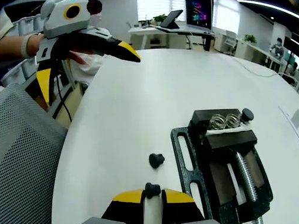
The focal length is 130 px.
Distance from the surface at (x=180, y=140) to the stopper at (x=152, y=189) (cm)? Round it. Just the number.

8

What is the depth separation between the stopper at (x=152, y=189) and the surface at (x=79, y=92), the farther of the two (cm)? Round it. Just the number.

158

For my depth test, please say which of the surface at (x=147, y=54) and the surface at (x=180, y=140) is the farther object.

surface at (x=147, y=54)

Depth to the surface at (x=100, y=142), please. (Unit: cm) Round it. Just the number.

18

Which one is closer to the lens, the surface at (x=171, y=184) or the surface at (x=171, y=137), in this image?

surface at (x=171, y=184)

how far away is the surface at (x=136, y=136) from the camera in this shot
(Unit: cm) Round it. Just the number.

18

